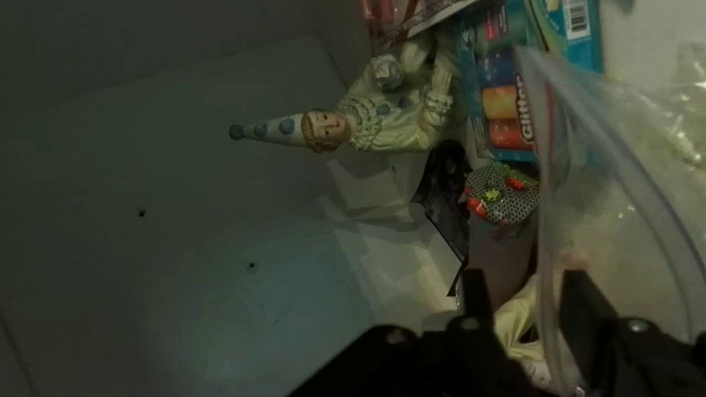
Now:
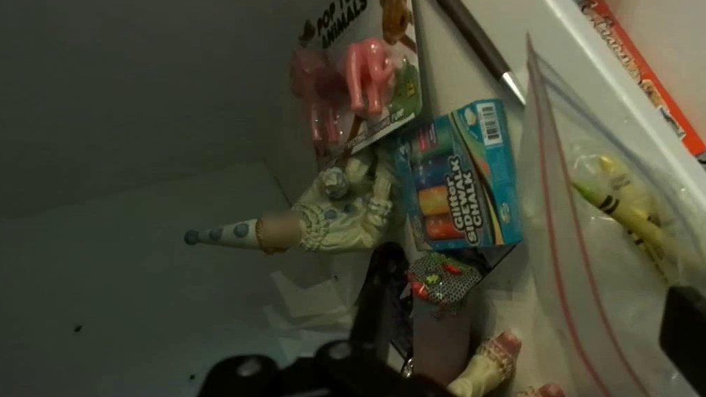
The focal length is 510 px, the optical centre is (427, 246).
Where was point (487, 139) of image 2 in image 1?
[571, 32]
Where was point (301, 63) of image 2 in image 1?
out of view
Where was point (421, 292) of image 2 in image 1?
[478, 210]
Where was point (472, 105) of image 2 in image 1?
out of view
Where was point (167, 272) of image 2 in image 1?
[222, 158]
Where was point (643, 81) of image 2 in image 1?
out of view
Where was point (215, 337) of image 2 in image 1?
[272, 227]
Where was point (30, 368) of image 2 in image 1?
[102, 250]
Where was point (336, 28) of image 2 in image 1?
out of view
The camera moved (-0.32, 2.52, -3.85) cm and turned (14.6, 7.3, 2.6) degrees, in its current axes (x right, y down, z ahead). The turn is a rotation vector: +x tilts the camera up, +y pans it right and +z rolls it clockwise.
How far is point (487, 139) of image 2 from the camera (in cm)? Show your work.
Same point in image 1: (571, 32)
Lens distortion: small
Without the rotation = (571, 32) rotated by (-14.6, -7.3, -2.6) degrees = (489, 172)
Shift in y = 172 - 139 = 33 px
Pixels from centre = 172 - 246 = -74 px
Depth = (focal length · move down - pixels from centre · move ahead) / shift = (510 · 2.52 - (-74) · (-3.85)) / 33 = (1285.2 - 284.9) / 33 = 1000.3 / 33 = 30.3 cm
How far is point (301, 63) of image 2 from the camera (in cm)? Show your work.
Same point in image 1: out of view, so can't triangulate
Estimated depth ≈ 41.0 cm
